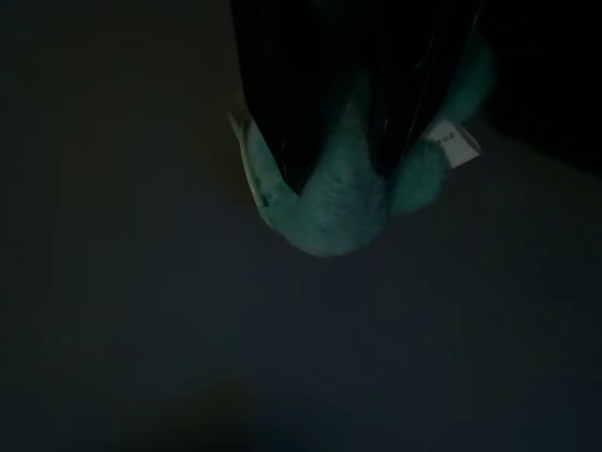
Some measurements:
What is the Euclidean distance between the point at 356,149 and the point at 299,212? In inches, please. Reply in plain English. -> Taking depth into account, the point at 356,149 and the point at 299,212 are 1.1 inches apart.
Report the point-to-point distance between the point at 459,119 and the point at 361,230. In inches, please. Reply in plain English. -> The point at 361,230 lies at a distance from the point at 459,119 of about 1.5 inches.
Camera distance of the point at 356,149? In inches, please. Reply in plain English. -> Along the camera's viewing axis, the point at 356,149 is 3.4 inches out.
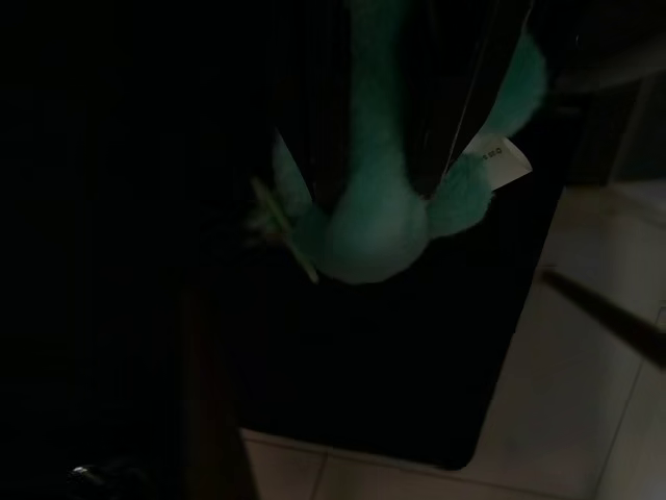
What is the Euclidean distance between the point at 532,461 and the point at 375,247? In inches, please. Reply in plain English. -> Taking depth into account, the point at 532,461 and the point at 375,247 are 38.6 inches apart.
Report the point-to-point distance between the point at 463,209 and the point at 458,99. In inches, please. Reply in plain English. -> The point at 458,99 lies at a distance from the point at 463,209 of about 1.6 inches.
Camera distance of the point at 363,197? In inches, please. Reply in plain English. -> Along the camera's viewing axis, the point at 363,197 is 3.3 inches out.
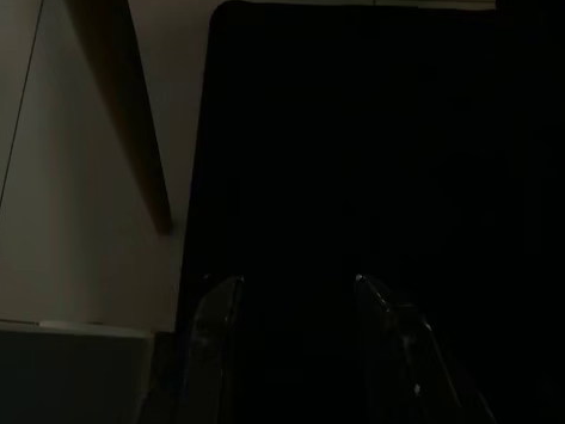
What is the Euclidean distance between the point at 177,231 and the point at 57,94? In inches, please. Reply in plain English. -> Taking depth into account, the point at 177,231 and the point at 57,94 are 13.1 inches apart.
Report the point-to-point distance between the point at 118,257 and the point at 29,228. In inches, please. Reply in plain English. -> The point at 29,228 lies at a distance from the point at 118,257 of about 6.3 inches.
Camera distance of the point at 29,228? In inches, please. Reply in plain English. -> Along the camera's viewing axis, the point at 29,228 is 30.0 inches out.
